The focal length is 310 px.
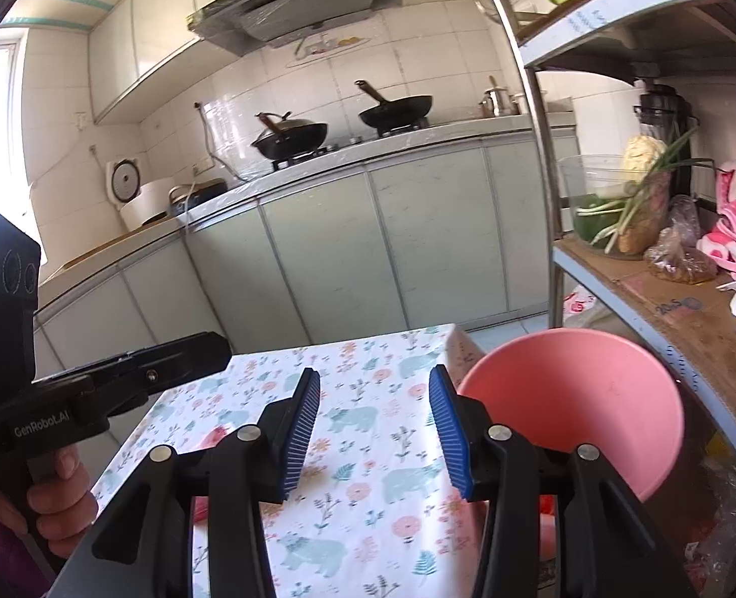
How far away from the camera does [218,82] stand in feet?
4.198

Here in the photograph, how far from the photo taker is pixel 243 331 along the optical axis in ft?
4.164

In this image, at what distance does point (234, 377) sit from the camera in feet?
1.575

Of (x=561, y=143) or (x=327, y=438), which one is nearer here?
(x=327, y=438)

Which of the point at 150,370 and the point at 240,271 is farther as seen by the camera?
the point at 240,271

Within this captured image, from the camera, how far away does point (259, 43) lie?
115.4 cm

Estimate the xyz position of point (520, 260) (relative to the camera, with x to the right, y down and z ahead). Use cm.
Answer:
(56.3, -14.2, 104.5)

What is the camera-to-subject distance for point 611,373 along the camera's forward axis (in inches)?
10.45

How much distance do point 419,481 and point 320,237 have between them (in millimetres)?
933

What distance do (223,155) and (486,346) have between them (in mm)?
1642

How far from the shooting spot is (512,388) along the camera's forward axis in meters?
0.313

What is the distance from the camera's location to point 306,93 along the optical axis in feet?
4.329

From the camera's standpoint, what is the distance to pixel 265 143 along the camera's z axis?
1098 millimetres

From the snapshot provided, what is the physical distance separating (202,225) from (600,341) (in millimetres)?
1255

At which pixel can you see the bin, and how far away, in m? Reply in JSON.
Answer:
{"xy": [574, 400], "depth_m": 0.307}

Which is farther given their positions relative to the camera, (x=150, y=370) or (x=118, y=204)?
(x=118, y=204)

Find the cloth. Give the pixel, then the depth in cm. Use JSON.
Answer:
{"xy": [352, 466], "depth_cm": 28.1}

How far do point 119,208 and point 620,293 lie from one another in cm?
198.3

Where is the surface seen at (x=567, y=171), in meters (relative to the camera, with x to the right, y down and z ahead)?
(0.342, -0.219, 0.422)
